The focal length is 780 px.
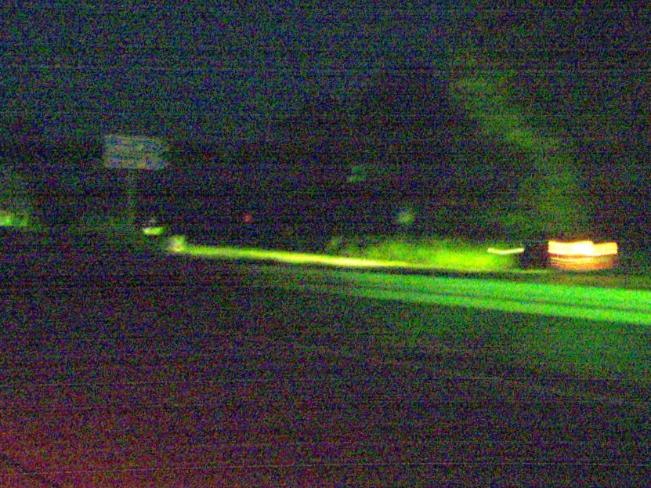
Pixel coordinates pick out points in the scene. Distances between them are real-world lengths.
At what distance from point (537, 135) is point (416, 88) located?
39.0m

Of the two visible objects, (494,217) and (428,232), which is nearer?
(494,217)

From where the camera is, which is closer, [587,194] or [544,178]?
[587,194]

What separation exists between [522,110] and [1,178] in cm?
6007

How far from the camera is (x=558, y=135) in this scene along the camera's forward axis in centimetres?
3279

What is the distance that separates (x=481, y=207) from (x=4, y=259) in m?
26.7

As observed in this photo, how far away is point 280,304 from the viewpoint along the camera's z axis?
1102 centimetres

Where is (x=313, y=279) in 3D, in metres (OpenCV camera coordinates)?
(-0.12, 0.45, 10.53)

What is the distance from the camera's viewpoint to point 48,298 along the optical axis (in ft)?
50.5

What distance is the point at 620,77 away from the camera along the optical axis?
2312 cm

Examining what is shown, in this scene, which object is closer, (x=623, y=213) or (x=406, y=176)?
(x=623, y=213)

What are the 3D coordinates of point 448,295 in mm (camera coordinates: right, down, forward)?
(1381, 568, 8705)

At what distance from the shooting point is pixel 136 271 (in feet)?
48.1

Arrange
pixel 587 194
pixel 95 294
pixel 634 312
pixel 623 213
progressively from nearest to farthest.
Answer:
pixel 634 312 < pixel 95 294 < pixel 623 213 < pixel 587 194

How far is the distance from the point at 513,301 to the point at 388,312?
2.13 m

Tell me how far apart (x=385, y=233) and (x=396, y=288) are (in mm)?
41931

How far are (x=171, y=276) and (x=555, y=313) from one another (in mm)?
7744

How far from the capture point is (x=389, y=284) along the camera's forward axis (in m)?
9.52

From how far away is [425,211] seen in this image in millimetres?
47176

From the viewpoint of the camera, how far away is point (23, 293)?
1668 centimetres

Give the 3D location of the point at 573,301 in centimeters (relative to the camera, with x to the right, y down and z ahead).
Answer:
(241, 56, 733)

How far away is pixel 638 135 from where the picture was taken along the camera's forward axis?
30152 mm

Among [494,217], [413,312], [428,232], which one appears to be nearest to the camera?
[413,312]
